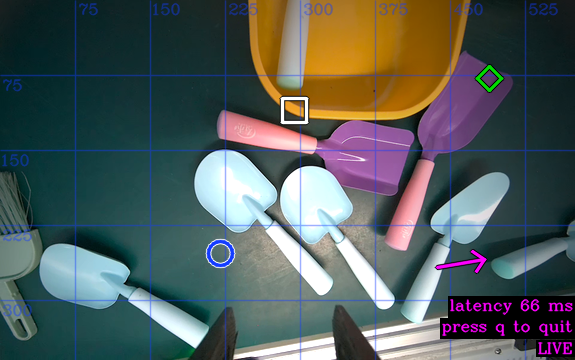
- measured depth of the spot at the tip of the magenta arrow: 11 inches.
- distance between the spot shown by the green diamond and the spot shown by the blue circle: 14 inches.
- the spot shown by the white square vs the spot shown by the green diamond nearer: The spot shown by the white square.
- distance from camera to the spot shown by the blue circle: 10 inches.
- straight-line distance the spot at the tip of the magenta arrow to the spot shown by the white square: 14 inches.
